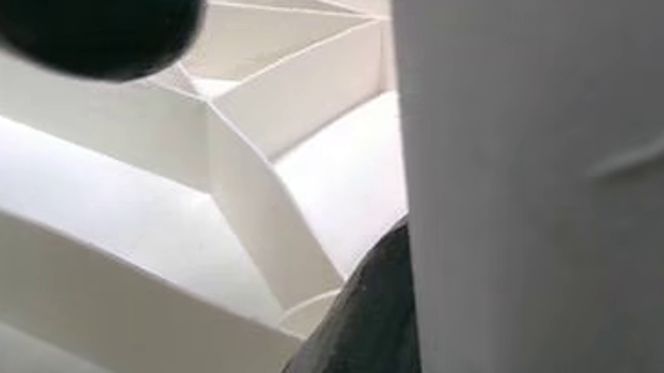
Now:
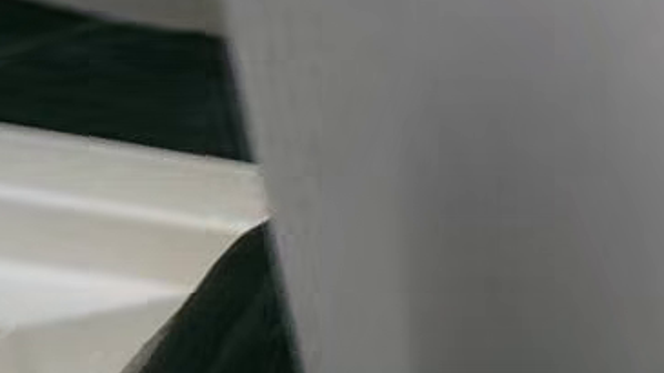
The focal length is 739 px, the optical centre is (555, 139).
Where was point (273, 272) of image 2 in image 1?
on the gripper
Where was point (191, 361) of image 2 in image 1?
on the gripper
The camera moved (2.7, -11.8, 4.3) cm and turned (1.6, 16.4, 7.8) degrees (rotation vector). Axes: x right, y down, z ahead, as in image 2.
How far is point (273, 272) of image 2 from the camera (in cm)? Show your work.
Same point in image 1: it moves with the camera, so can't triangulate
Depth ≈ 7.1 cm
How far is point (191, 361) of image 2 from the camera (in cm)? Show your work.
Same point in image 1: it moves with the camera, so can't triangulate
Depth ≈ 6.3 cm
